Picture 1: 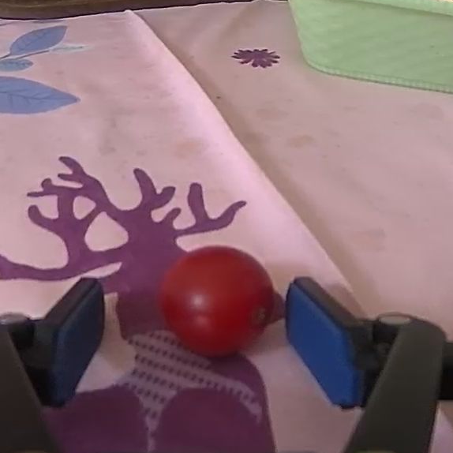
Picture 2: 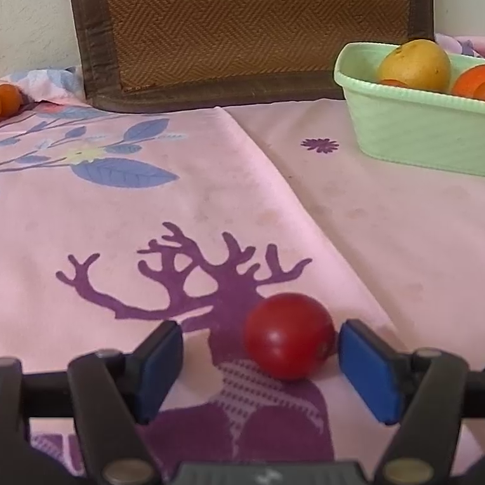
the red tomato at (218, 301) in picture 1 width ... 29 millimetres
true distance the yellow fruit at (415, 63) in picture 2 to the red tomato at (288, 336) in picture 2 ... 284 millimetres
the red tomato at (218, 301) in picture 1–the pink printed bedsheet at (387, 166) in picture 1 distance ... 120 millimetres
